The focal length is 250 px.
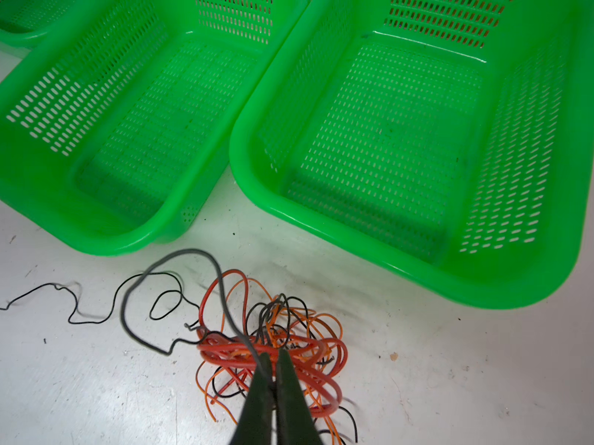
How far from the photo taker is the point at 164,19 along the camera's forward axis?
1.198 ft

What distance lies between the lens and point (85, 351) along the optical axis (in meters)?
0.243

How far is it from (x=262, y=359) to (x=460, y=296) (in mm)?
151

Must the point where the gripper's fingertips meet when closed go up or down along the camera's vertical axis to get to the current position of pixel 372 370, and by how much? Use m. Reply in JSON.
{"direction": "down", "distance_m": 0.082}

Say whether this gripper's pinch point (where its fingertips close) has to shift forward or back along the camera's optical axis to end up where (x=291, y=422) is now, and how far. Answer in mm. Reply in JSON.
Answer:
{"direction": "back", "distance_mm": 32}

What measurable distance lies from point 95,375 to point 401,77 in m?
0.502

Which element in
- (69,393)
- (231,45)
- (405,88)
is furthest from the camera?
(231,45)

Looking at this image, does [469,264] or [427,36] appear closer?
[469,264]

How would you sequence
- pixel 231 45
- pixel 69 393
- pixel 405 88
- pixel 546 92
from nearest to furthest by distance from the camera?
pixel 69 393
pixel 546 92
pixel 405 88
pixel 231 45

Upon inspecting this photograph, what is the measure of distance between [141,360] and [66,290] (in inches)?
4.89

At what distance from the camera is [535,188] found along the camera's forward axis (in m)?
0.225

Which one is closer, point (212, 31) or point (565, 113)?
point (565, 113)

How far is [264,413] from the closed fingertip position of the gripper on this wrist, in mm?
30

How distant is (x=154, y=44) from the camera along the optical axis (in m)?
0.366

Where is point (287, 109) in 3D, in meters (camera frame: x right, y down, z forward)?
(-0.012, -0.117, 0.275)

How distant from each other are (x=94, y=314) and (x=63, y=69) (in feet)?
0.919

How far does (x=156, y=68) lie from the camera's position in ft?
1.213

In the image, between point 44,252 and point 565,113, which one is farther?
point 44,252

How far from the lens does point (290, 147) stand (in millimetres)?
306

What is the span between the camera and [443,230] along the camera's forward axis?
0.290 m

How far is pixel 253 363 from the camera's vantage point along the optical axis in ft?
0.493

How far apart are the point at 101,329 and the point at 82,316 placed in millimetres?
30

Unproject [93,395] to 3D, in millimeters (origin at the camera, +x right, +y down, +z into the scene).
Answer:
(-206, 164, 231)

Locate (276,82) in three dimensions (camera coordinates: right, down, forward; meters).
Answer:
(-0.022, -0.129, 0.243)

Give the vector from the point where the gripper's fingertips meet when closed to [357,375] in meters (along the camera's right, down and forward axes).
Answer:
(0.067, 0.086, 0.151)

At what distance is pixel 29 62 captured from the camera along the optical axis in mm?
250

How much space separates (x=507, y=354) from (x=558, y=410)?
0.161 feet
